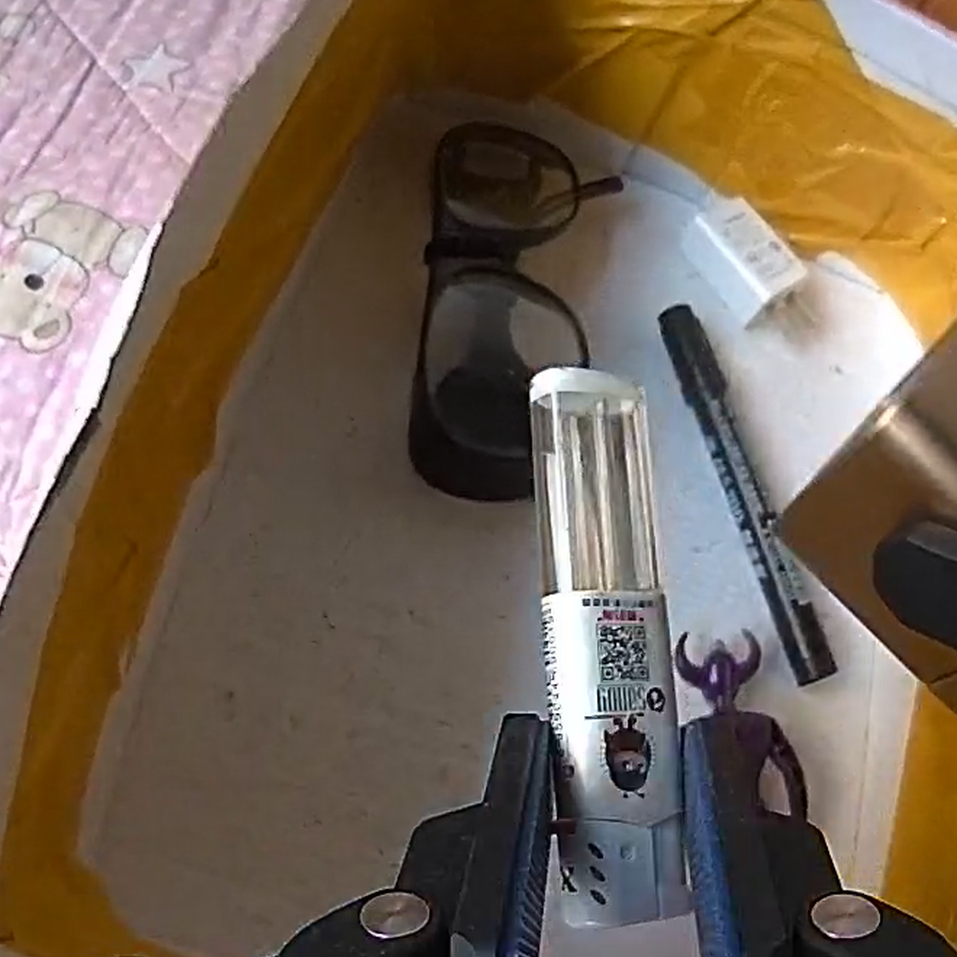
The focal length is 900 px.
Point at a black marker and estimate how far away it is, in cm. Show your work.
Pixel: (680, 332)
Edges: (672, 306), (818, 678)
Span in pixels = √((818 - 672)² + (678 - 306)²) = 400 px
Real span ≈ 13.3 cm
Depth = focal length · real span / span in pixels = 900 · 13.3 / 400 = 29.9 cm
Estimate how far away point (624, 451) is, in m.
0.133
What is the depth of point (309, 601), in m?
0.234
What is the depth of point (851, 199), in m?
0.320
